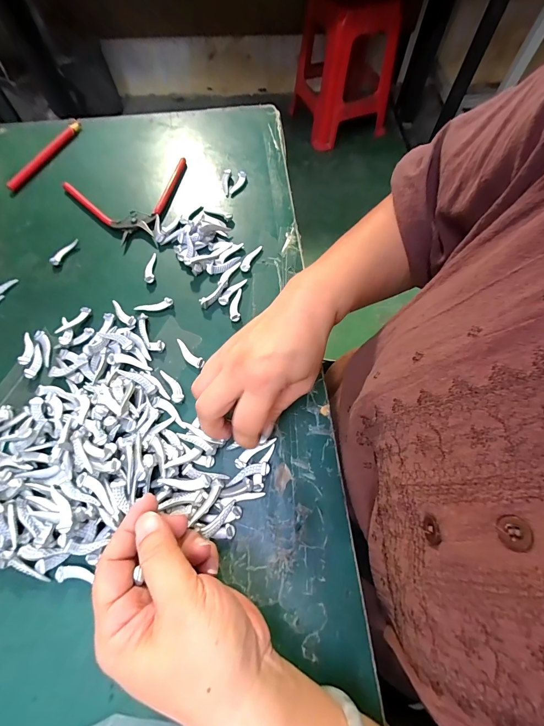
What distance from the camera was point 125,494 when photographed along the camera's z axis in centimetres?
23.8

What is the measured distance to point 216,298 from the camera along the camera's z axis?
0.326m

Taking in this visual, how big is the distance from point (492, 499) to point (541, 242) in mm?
125

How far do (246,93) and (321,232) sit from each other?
1.055 m

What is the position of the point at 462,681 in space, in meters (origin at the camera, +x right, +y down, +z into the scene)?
(0.085, 0.142, 0.141)

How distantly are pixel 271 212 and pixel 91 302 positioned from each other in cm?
22.7

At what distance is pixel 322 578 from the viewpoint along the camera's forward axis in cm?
23.2

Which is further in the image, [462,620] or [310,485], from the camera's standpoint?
[310,485]

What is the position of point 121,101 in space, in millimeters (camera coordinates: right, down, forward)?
(-753, -1308, 1575)

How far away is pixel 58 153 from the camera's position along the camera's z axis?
417mm

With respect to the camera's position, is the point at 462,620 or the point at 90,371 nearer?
the point at 462,620

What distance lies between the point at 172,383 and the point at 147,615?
173 mm

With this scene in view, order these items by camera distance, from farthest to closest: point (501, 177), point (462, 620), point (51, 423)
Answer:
point (51, 423)
point (501, 177)
point (462, 620)

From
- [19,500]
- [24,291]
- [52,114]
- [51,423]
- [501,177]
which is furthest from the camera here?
[52,114]

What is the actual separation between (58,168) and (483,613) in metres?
0.577

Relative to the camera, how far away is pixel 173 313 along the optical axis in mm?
326

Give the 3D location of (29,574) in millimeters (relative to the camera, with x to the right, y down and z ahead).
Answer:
(-179, 156, 232)

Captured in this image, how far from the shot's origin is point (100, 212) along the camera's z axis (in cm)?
37.3

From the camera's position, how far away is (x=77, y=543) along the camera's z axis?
0.230 meters

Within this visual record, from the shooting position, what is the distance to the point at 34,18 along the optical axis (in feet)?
4.062

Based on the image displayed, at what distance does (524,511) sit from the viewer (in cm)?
14.0

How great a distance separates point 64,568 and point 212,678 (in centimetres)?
15.7

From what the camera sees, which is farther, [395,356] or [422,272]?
[422,272]
